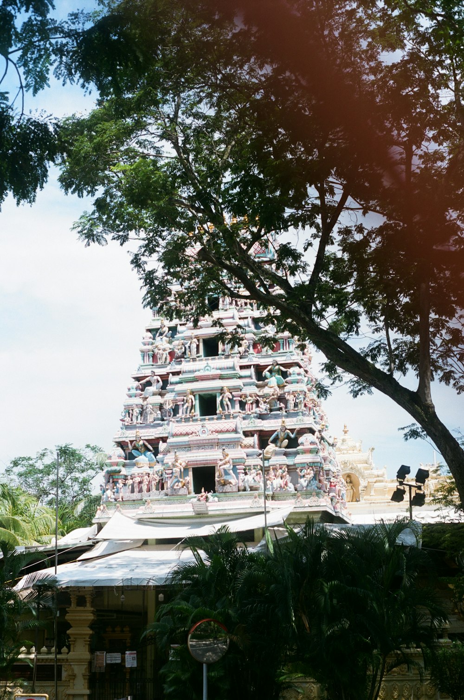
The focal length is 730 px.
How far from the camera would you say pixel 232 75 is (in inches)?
421

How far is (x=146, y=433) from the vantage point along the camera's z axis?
22281 mm

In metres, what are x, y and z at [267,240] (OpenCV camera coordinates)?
(0.61, -1.87, 12.41)

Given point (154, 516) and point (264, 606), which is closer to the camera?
point (264, 606)

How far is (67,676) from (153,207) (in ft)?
31.4

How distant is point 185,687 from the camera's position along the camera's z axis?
36.7ft

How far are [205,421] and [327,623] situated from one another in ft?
38.1

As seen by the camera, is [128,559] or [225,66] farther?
[128,559]

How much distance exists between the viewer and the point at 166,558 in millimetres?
16297

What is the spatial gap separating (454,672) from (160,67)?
1003 cm

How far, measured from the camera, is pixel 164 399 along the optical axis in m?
22.7

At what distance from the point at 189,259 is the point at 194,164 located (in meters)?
1.73

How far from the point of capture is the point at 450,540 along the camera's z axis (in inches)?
557

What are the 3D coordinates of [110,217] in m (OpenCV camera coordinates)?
(-2.08, -2.27, 12.42)

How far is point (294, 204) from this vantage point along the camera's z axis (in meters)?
10.7

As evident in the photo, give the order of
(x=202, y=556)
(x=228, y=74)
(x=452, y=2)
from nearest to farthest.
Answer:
(x=452, y=2)
(x=228, y=74)
(x=202, y=556)

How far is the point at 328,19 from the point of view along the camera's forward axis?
9742 millimetres

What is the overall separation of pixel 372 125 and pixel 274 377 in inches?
514

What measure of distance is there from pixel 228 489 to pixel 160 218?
1059cm

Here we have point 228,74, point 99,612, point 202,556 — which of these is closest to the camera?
point 228,74

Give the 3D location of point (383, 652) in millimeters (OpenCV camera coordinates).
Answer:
(2189, 4387, 10531)

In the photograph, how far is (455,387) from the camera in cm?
1245

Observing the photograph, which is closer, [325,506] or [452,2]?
[452,2]
